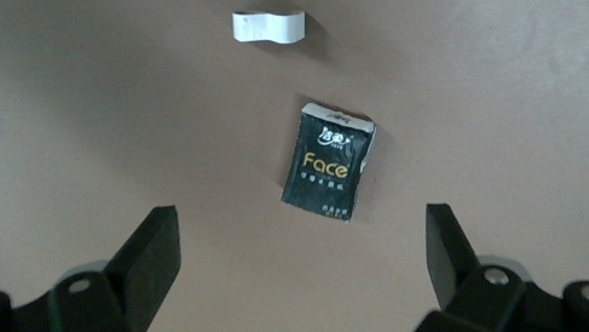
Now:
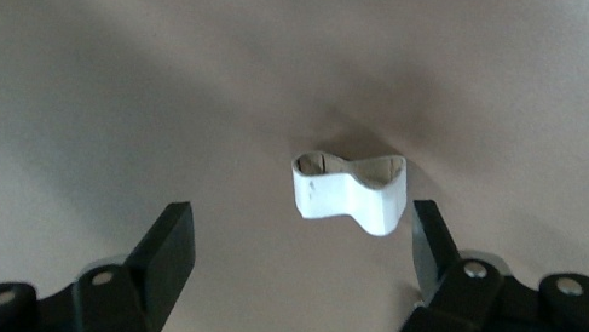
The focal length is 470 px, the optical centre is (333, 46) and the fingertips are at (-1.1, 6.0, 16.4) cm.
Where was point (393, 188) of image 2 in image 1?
[295, 17]
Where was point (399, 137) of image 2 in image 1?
out of view
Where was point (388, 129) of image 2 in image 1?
out of view
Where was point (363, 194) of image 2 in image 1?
[276, 19]
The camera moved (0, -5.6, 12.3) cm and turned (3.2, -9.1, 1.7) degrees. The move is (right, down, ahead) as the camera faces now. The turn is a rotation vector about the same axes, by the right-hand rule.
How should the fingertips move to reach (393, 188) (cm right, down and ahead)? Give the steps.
In image 1: (295, 17)
Lens distortion: small
Without the rotation = (295, 17) rotated by (-3.2, 9.1, -1.7) degrees = (369, 43)
Disparity in y = 43 − 188 = -145 px
Pixels from centre = 43 − 46 = -3 px
Depth = (focal length × move down − pixels from centre × move ahead) / disparity = (470 × (-5.6) − (-3) × 12.3) / (-145) = (-2632 − (-36.9)) / (-145) = -2595.1 / (-145) = 17.9 cm
Right of the camera = (x − centre x) × depth / focal length = (393 − 333) × 17.9 / 470 = 2.3 cm
Down from the camera = (y − centre y) × depth / focal length = (188 − 46) × 17.9 / 470 = 5.4 cm
From the fingertips = (right, down, depth) − fingertips = (2.3, 5.4, 17.9) − (-1.1, 6.0, 16.4) = (3.4, -0.6, 1.5) cm
Between the fingers? no
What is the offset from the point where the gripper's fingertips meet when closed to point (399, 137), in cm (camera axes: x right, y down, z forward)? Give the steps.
In image 1: out of view, so can't triangulate
Estimated depth ≈ 21.0 cm
Right of the camera = (x − centre x) × depth / focal length = (399 − 333) × 21.0 / 470 = 2.9 cm
Down from the camera = (y − centre y) × depth / focal length = (137 − 46) × 21.0 / 470 = 4.1 cm
From the fingertips = (right, down, depth) − fingertips = (2.9, 4.1, 21.0) − (-1.1, 6.0, 16.4) = (4.0, -1.9, 4.6) cm
Between the fingers? no
